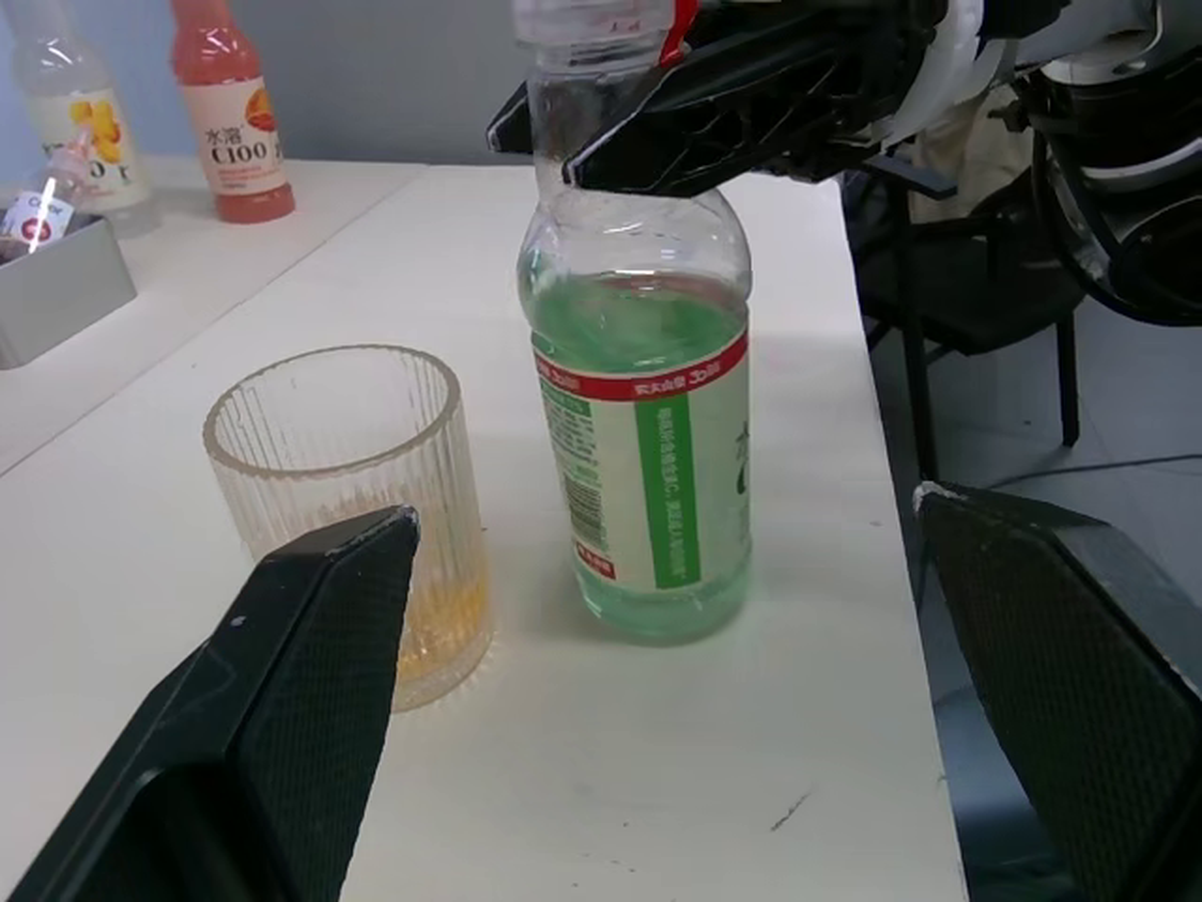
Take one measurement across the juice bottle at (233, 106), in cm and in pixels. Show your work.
Physical size ~ 5.9 cm
Endpoints: (192, 119), (268, 96)
Size in the image = sqrt((268 - 192)**2 + (119 - 96)**2) = 79 px
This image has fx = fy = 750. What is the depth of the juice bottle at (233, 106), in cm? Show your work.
Depth = focal length * physical size / size in the image = 750 * 5.9 / 79 = 56.0 cm
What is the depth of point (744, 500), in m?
0.231
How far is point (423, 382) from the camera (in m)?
0.224
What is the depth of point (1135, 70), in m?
0.239
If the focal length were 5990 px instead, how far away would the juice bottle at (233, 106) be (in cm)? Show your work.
Depth = focal length * physical size / size in the image = 5990 * 5.9 / 79 = 447.4 cm
